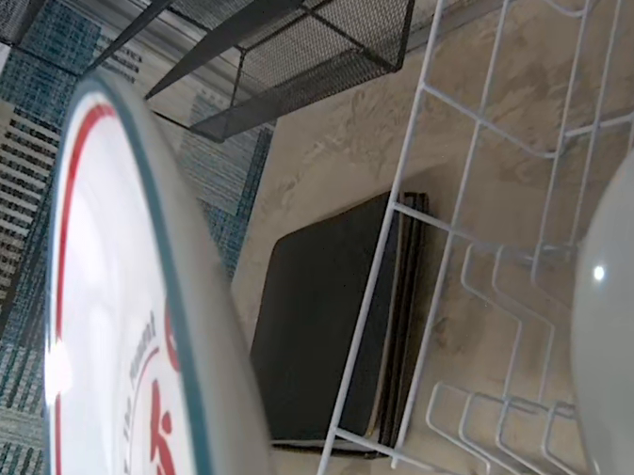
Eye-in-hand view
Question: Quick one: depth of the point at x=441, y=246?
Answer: Roughly 53.0 cm.

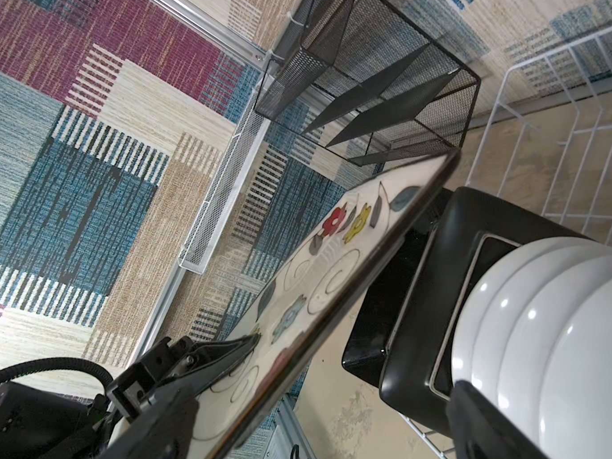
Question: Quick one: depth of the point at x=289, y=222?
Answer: Roughly 83.2 cm.

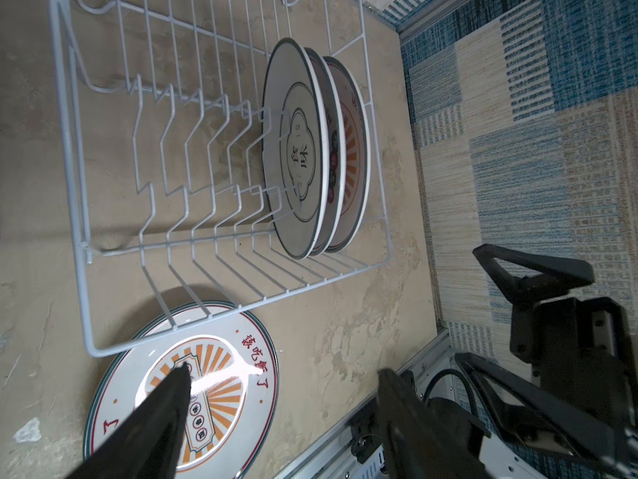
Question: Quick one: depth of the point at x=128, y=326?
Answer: Roughly 24.4 cm.

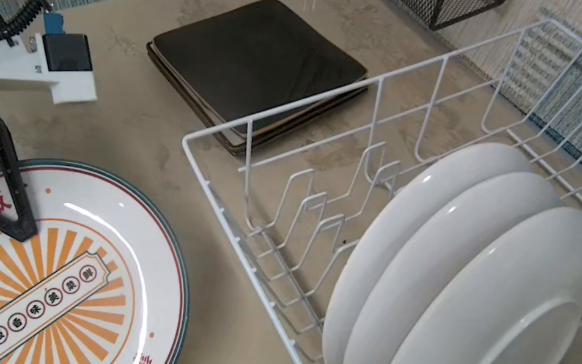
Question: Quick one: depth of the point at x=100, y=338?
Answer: Roughly 28.5 cm.

